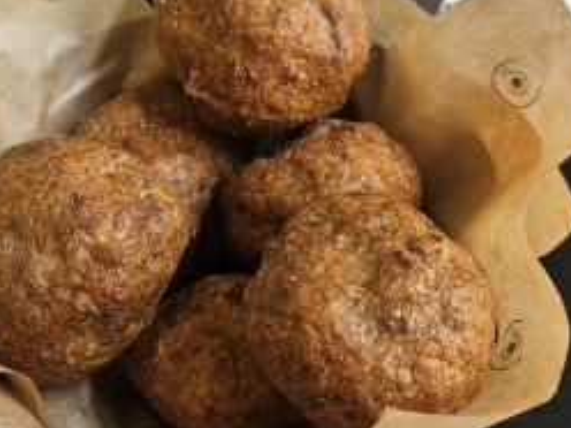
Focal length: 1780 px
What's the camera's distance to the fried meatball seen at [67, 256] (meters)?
Around 0.398 meters.

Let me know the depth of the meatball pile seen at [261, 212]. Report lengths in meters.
About 0.431 meters.

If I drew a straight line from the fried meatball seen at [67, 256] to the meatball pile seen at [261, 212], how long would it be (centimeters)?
roughly 5.7 centimeters

